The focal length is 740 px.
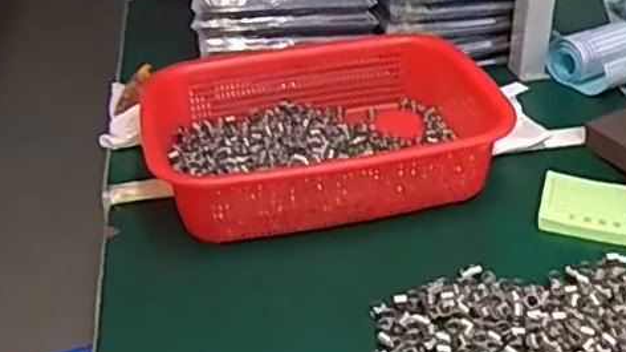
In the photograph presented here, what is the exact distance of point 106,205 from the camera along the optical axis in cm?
63.2

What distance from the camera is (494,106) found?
60.4cm

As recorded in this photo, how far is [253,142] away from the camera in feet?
2.082

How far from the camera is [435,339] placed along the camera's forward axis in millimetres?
474

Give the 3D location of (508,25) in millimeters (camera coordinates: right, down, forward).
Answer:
(218, -167, 813)

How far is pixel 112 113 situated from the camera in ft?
2.382

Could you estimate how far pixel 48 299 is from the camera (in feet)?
6.844

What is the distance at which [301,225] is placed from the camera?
569 millimetres

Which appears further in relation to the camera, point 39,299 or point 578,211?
point 39,299

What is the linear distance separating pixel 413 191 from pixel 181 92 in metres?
0.237

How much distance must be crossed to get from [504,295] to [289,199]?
0.542 feet

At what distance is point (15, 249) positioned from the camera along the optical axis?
2.081 metres

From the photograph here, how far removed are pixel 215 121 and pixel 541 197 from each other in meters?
0.302

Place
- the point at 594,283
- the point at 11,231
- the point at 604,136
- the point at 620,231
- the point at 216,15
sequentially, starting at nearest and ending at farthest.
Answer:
the point at 594,283 → the point at 620,231 → the point at 604,136 → the point at 216,15 → the point at 11,231

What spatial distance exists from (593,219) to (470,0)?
309 millimetres

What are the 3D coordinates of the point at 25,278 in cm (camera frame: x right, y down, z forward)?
(-79.9, 28.2, 208.9)

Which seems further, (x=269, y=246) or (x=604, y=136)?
(x=604, y=136)

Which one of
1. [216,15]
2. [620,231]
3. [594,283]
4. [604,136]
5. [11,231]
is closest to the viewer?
[594,283]

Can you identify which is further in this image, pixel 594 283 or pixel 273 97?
pixel 273 97

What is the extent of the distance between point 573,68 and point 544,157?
17.0 cm

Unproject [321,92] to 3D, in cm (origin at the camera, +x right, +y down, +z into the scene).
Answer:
(0.8, -8.2, 71.9)

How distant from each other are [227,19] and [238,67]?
0.095 metres

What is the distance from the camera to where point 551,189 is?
609 mm
